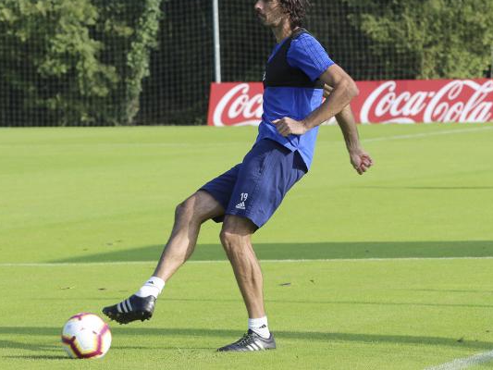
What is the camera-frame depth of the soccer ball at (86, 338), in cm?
1406.8
